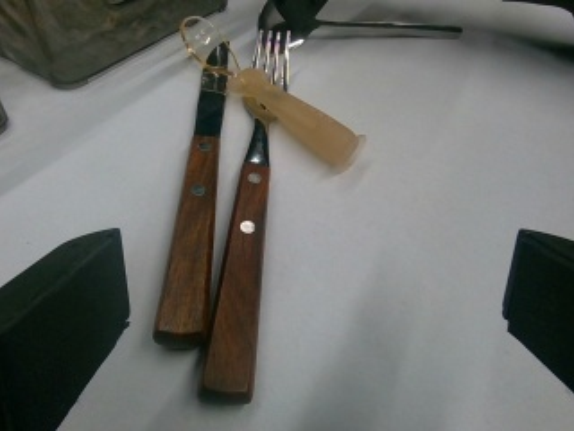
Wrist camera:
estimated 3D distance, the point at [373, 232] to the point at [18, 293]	0.138 m
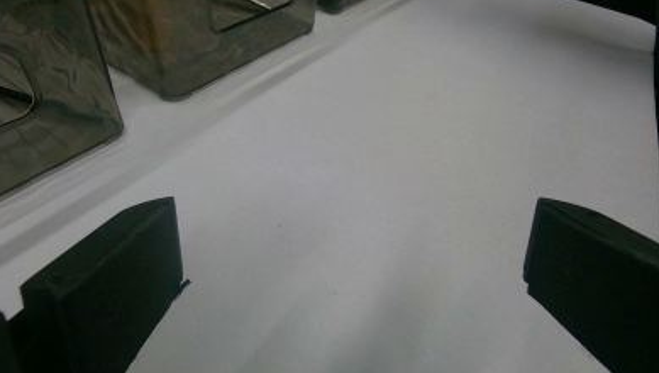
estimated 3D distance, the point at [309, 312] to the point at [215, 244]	0.049 m
